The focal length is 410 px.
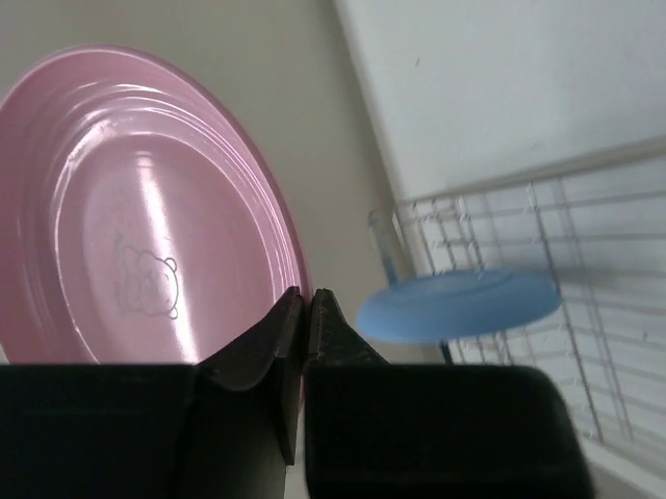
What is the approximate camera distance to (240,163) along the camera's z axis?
151 mm

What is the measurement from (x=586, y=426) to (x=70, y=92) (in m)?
0.550

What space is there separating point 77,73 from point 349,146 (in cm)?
55.1

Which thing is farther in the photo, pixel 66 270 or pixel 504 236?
pixel 504 236

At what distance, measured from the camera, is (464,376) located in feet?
0.109

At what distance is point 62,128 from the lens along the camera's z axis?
184 millimetres

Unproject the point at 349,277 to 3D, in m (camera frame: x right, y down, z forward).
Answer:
(0.041, 0.041, 0.704)

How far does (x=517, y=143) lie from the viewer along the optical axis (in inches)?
15.68

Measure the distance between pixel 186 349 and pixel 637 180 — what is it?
13.20 inches

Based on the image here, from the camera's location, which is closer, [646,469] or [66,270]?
[66,270]

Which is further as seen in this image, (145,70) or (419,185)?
(419,185)

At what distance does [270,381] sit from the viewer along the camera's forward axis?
0.240 ft

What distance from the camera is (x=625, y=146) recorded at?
0.992 ft

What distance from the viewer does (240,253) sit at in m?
0.167

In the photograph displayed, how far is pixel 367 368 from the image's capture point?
0.035 meters

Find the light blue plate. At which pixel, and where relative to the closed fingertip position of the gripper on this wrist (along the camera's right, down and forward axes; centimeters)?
(458,305), offset (11.6, 2.6, 18.9)

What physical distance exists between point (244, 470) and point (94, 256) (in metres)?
0.175

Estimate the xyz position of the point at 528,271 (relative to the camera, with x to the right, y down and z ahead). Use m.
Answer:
(0.224, 0.020, 0.448)
